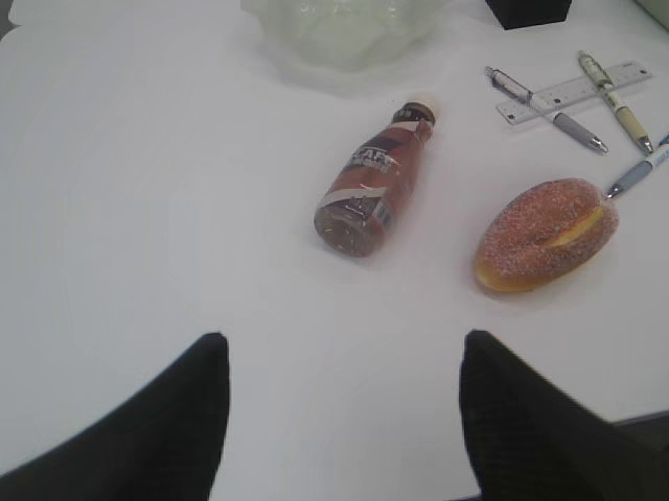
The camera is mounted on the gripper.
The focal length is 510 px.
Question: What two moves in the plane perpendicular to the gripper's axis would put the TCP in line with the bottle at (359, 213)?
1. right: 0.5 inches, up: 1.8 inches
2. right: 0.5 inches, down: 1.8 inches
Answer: 2

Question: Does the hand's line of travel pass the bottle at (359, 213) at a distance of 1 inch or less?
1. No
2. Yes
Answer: 1

